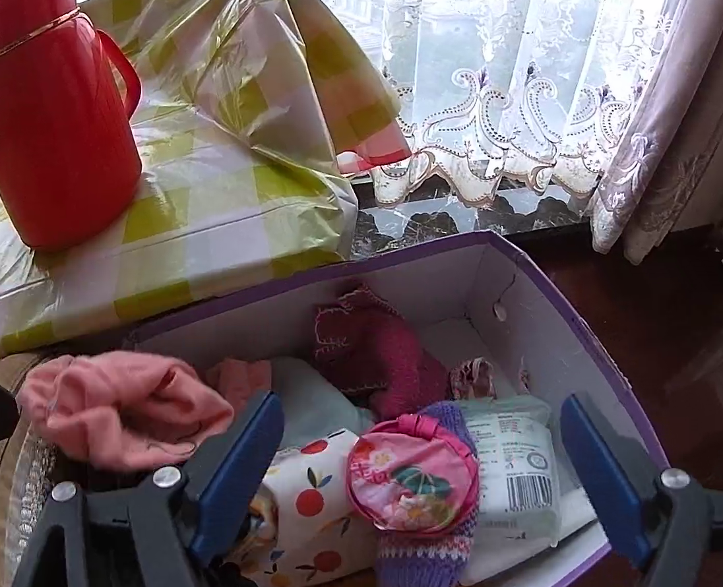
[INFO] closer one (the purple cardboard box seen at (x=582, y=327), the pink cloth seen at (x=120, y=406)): The pink cloth
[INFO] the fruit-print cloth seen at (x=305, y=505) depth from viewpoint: 19.5 centimeters
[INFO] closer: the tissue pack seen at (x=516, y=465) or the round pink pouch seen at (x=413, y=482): The round pink pouch
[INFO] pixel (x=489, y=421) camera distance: 28.1 centimeters
